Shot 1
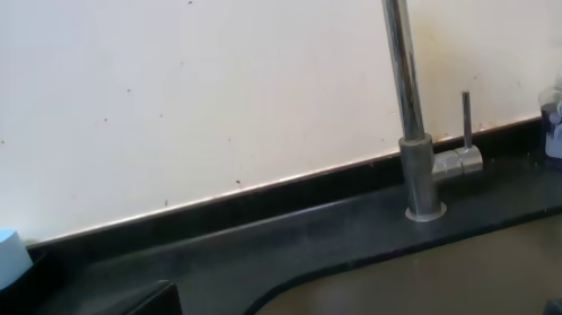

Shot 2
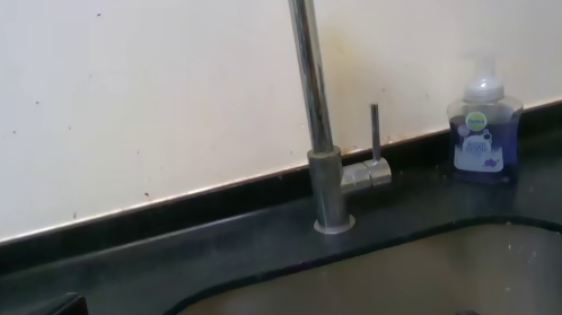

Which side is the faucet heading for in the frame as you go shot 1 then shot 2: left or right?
left
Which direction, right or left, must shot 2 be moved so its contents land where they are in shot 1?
right
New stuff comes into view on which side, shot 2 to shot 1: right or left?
left
